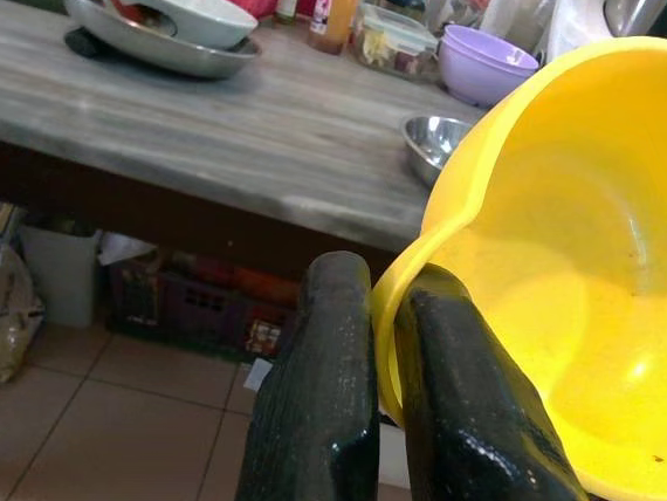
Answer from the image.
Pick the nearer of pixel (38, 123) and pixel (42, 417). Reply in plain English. Pixel (38, 123), by the look of it.
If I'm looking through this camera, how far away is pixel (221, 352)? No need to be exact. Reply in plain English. The camera is 1085 mm from pixel (221, 352).
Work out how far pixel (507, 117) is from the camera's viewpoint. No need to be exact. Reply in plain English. Around 88 mm.
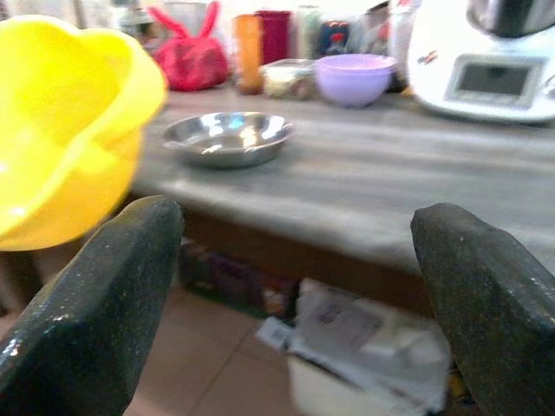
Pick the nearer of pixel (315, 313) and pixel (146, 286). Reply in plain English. Pixel (146, 286), by the look of it.
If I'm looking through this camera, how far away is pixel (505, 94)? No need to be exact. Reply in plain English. The camera is 550 mm from pixel (505, 94).
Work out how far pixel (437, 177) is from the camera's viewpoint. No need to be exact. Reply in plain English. Around 391 mm.
